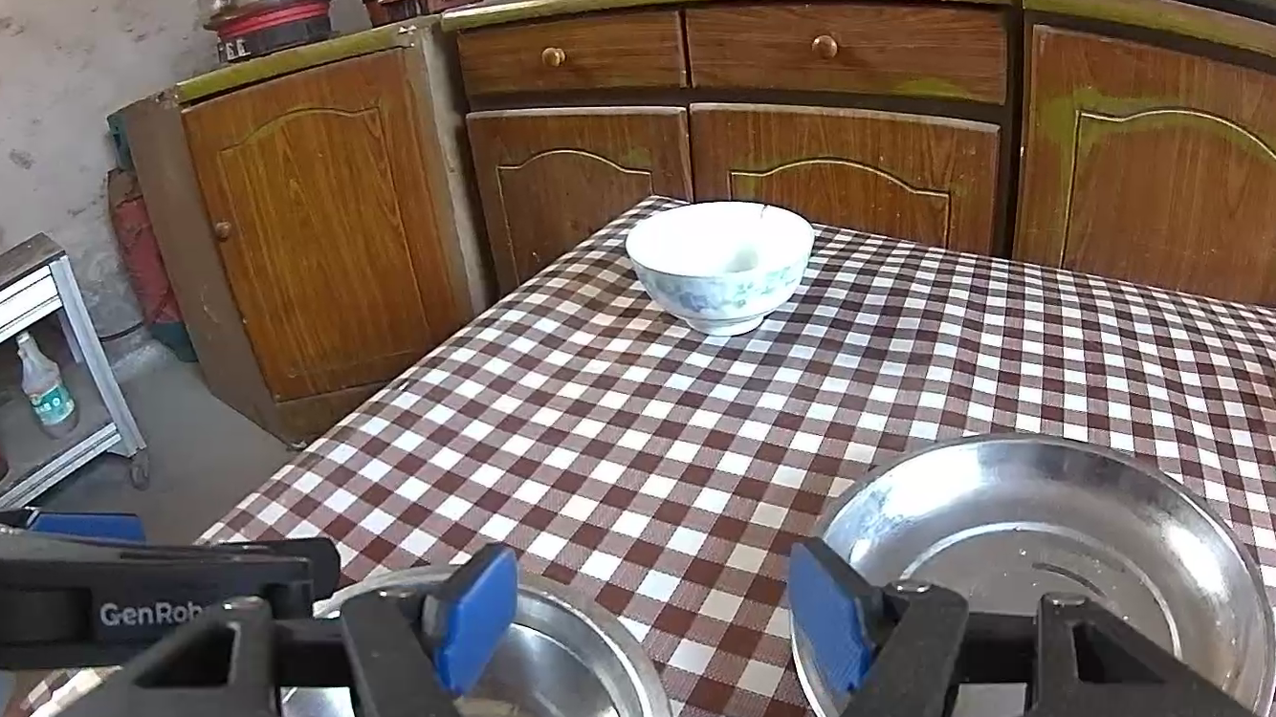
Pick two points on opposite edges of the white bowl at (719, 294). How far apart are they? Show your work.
True size ~ 10.9 cm
Edge pixels: (634, 268), (804, 268)
Apparent size = 804 - 634 = 170 px
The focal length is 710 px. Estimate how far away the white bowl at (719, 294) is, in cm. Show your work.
Depth = focal length * true size / apparent size = 710 * 10.9 / 170 = 45.5 cm
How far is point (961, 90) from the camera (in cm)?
63.4
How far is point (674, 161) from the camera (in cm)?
84.8
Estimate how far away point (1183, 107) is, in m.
0.499
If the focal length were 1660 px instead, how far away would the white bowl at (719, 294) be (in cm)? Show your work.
Depth = focal length * true size / apparent size = 1660 * 10.9 / 170 = 106.4 cm
